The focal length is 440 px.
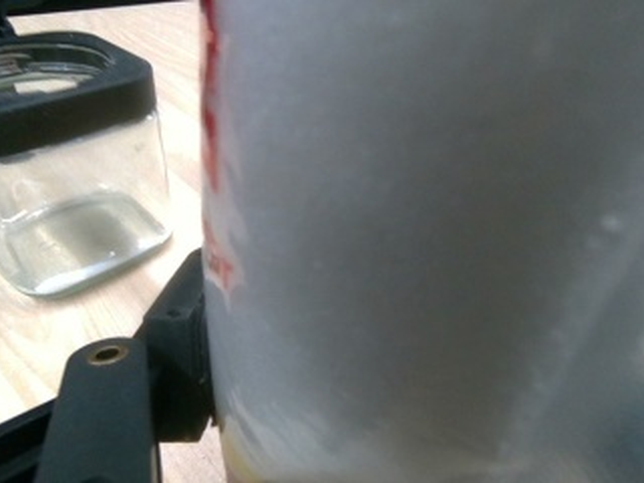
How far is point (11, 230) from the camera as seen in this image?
156 mm

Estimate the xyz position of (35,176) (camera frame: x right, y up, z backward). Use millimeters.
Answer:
(-98, 22, -145)

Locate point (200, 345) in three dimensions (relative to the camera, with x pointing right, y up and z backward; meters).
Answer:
(-0.020, -0.017, -0.070)

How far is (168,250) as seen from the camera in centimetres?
20.5

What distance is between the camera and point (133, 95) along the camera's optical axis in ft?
0.51

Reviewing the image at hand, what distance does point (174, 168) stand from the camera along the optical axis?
0.852 feet

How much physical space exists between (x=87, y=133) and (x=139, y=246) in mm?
65

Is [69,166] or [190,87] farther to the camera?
[190,87]

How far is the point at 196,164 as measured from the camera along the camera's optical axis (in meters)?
0.27

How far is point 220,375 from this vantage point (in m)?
0.07

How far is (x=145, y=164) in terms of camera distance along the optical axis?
0.17 meters

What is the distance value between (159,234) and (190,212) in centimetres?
2.8

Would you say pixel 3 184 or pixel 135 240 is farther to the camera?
pixel 135 240

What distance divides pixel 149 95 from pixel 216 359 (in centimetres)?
12.5

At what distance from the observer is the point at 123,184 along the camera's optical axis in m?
0.17

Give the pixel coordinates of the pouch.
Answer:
(465,230)

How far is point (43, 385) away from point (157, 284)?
5.7 cm

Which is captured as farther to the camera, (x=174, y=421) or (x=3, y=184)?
(x=3, y=184)
